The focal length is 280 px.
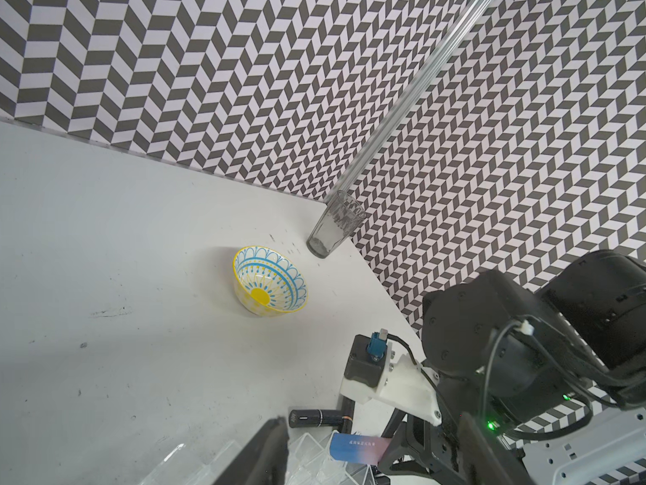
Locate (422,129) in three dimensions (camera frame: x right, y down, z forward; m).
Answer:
(0.281, -0.289, 0.769)

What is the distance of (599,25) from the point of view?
53.5cm

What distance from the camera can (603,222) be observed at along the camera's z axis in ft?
1.70

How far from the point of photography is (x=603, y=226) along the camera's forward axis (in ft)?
1.70

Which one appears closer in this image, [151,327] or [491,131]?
[151,327]

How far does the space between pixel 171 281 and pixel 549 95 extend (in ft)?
2.65

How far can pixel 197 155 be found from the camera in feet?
1.99

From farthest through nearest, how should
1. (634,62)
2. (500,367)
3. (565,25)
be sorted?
(565,25)
(634,62)
(500,367)

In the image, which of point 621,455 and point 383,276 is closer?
point 621,455

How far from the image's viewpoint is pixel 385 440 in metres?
0.28

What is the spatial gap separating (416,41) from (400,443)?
793 mm

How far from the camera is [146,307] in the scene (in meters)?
0.36

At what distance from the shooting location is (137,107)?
1.653ft

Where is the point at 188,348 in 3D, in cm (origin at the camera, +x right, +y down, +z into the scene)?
(-15.8, 12.1, 35.6)

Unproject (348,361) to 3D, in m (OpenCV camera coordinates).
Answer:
(0.024, 0.097, 0.236)

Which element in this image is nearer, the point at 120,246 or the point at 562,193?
the point at 120,246

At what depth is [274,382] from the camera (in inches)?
15.28

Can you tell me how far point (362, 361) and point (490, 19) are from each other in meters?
0.83

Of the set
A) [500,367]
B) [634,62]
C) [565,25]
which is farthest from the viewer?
[565,25]

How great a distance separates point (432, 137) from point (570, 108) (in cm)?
29.9

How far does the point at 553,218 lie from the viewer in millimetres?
576

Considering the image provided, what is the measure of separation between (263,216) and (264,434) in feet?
1.94

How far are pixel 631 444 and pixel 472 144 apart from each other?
2.039 feet
